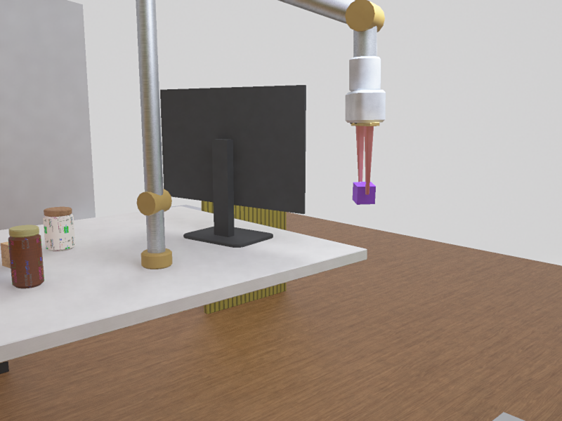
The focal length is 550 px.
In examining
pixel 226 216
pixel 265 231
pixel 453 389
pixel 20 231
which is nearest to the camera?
pixel 20 231

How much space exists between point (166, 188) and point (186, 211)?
29.7 centimetres

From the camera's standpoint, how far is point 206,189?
1.599m

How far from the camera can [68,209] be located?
1425 millimetres

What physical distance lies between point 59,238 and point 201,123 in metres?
0.494

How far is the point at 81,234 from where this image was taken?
5.329 ft

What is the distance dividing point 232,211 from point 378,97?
2.261 feet

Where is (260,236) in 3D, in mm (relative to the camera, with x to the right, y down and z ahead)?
(-58, 74, 1545)

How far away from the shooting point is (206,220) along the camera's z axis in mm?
1823

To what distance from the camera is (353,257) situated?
55.78 inches

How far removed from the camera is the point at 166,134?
1665 mm

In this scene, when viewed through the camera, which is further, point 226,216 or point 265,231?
point 265,231

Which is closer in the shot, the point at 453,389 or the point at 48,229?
the point at 48,229

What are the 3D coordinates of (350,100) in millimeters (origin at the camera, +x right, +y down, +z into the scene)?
(126, -198, 995)

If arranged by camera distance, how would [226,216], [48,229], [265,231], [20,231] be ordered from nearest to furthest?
[20,231]
[48,229]
[226,216]
[265,231]

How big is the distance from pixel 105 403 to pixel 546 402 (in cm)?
200.4

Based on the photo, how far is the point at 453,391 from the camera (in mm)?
2611

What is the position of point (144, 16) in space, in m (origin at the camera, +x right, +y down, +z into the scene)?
(-0.291, -0.413, 1.174)

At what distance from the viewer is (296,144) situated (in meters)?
1.390

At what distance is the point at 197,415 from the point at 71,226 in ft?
4.278

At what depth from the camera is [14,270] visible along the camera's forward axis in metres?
1.115

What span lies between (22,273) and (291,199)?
65.1 centimetres
